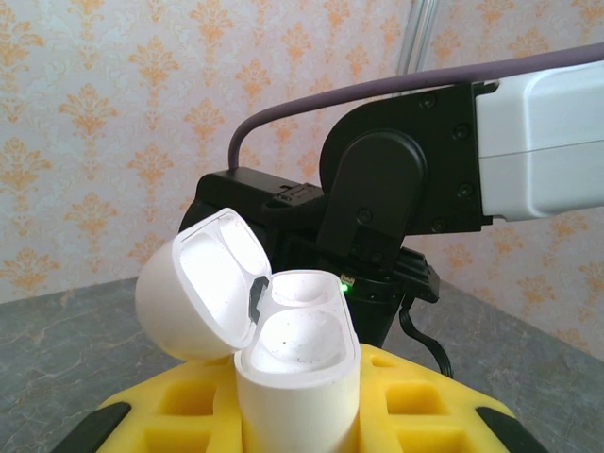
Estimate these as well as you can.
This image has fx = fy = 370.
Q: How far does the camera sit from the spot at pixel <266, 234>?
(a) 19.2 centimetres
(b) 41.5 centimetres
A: (a) 19.2 centimetres
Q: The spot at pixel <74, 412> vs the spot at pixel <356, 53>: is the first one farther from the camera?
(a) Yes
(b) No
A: (b) No
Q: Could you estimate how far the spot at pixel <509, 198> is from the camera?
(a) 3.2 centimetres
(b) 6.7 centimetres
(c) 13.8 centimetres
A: (c) 13.8 centimetres
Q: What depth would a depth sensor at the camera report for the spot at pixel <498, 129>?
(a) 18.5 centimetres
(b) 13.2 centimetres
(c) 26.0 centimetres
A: (b) 13.2 centimetres
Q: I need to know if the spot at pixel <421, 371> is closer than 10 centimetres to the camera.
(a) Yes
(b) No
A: (a) Yes
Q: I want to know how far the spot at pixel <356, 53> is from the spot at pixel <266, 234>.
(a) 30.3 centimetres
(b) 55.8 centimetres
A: (b) 55.8 centimetres
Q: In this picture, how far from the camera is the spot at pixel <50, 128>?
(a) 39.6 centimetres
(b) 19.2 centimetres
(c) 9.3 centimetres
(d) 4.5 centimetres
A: (a) 39.6 centimetres
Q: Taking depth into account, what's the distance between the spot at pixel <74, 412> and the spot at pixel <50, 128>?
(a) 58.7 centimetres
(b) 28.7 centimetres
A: (b) 28.7 centimetres
